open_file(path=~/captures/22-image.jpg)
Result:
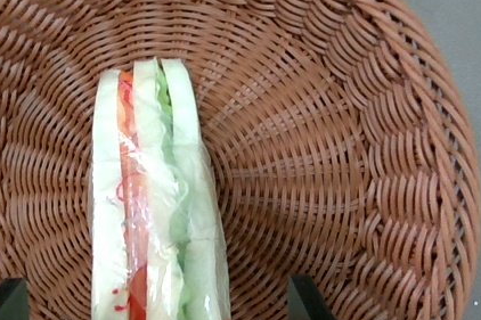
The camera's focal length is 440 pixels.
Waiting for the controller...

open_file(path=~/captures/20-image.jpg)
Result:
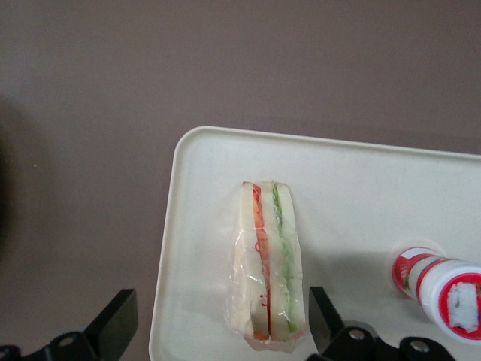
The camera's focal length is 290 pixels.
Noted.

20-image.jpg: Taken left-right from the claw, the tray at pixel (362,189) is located 5.2 inches to the right.
